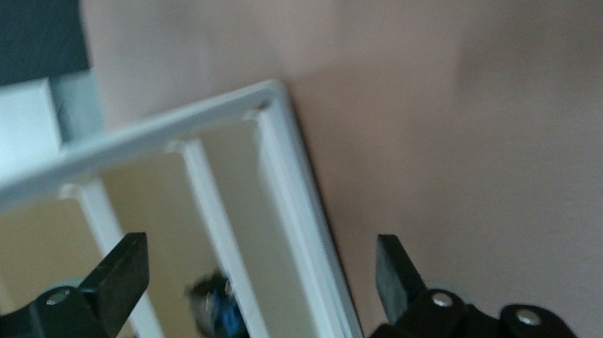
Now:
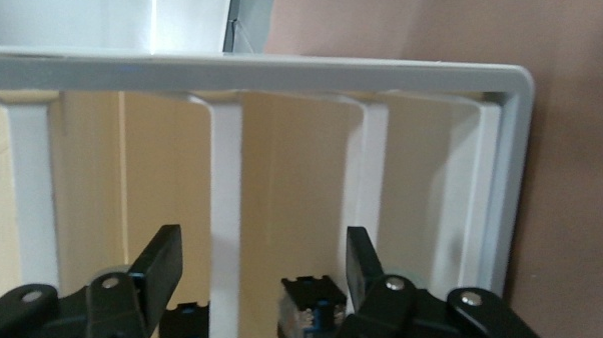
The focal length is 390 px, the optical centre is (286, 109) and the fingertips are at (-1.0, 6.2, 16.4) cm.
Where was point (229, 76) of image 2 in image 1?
[75, 168]
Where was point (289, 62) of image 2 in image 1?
[120, 138]
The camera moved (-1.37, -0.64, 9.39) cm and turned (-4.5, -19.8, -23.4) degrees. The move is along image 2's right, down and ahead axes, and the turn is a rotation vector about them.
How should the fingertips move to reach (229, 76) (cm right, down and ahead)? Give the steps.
In image 1: (75, 168)
Lens distortion: small
Without the rotation = (75, 168) rotated by (4.5, 19.8, 23.4) degrees = (225, 80)
Parallax in x = 225 - 229 = -4 px, too small to triangulate
Estimated depth ≈ 14.6 cm
Right of the camera = (x - centre x) · depth / focal length = (229 - 286) · 14.6 / 390 = -2.1 cm
Down from the camera = (y - centre y) · depth / focal length = (76 - 109) · 14.6 / 390 = -1.2 cm
Offset = (right, down, depth) - fingertips = (-2.1, -1.2, 14.6) - (-1.0, 6.2, 16.4) = (-1.1, -7.4, -1.8) cm
Between the fingers? no
